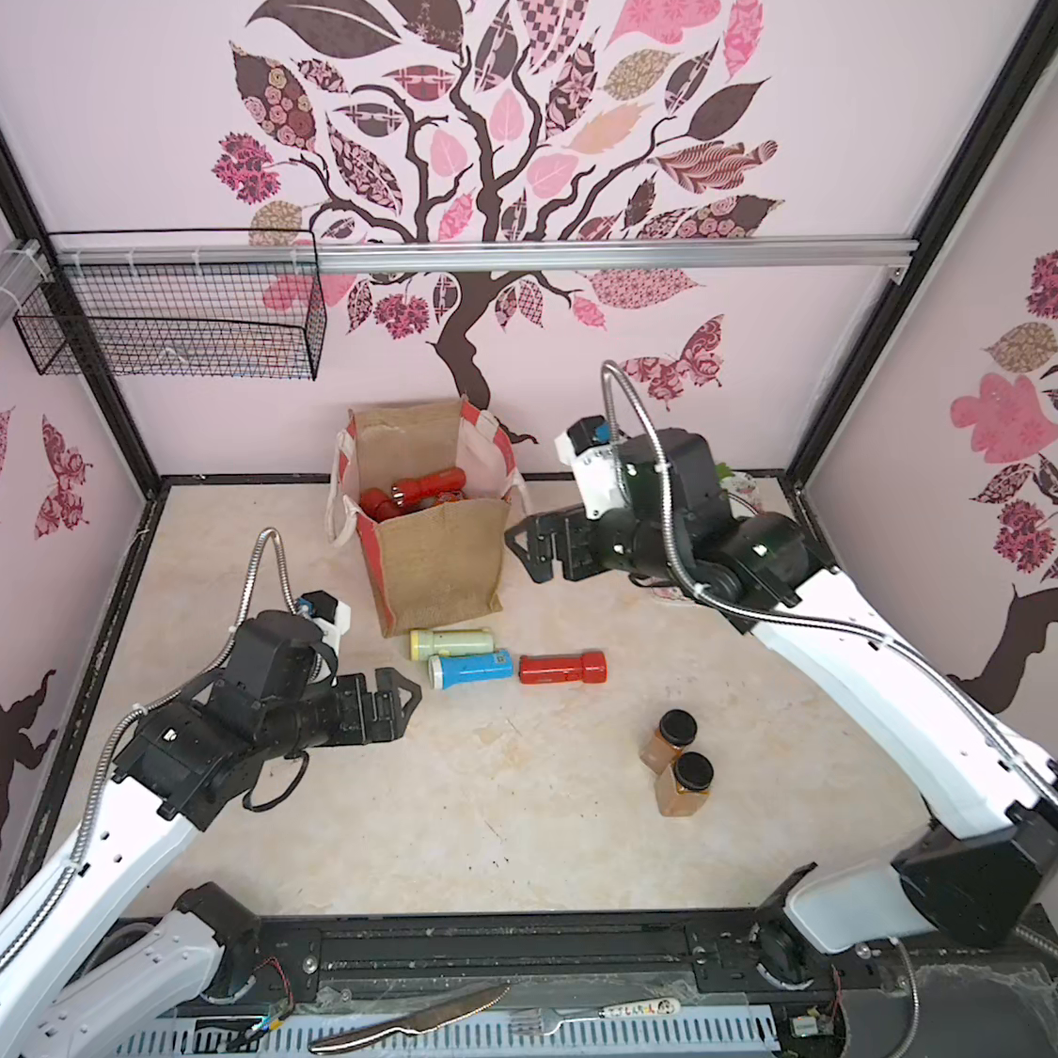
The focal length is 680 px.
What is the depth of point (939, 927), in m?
0.468
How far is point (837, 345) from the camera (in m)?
1.111
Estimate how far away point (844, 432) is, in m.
1.163
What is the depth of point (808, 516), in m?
1.244
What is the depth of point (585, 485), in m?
0.636
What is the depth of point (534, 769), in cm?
90.0
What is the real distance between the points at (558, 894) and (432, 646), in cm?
35.1
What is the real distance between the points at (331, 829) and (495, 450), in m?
0.559
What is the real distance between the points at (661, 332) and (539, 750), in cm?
66.7
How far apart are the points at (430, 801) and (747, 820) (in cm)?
40.1
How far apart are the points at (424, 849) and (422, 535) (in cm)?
38.8
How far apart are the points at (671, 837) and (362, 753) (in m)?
0.405
